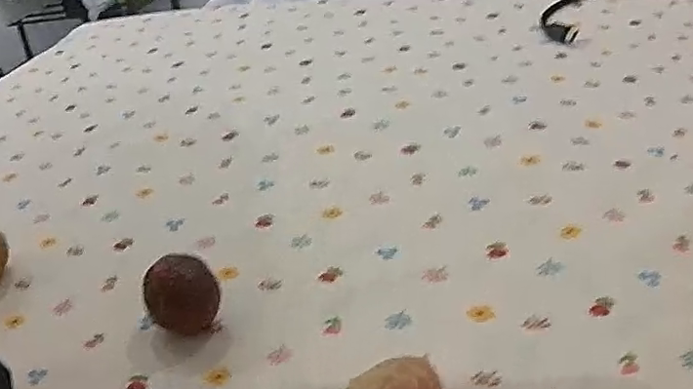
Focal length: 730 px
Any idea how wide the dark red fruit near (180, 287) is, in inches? 1.0
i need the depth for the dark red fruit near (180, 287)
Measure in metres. 0.220
